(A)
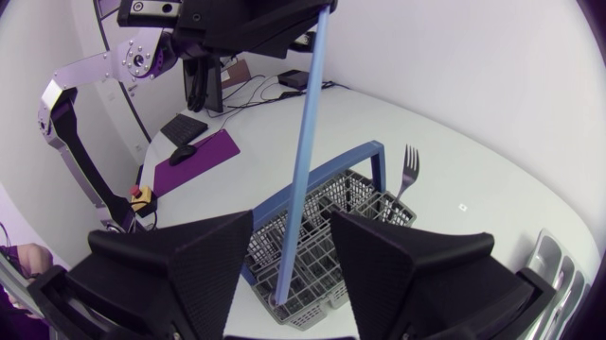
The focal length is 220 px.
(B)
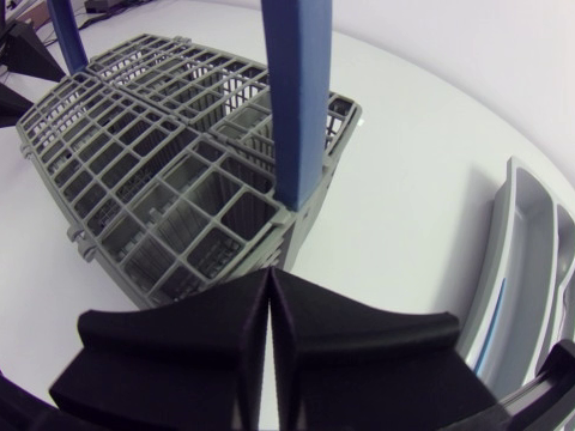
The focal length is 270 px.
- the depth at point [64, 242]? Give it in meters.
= 0.204
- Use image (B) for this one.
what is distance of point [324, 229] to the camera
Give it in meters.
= 0.239
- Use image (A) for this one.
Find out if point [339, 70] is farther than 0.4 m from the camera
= yes
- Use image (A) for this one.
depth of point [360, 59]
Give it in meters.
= 0.773
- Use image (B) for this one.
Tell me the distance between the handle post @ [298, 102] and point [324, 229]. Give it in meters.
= 0.179
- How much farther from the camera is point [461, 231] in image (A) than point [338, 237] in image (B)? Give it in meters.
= 0.068
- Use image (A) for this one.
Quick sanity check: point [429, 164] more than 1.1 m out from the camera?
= no
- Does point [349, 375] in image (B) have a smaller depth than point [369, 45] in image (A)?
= yes
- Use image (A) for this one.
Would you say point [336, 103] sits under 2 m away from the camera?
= yes
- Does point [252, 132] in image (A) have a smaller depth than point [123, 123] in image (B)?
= no
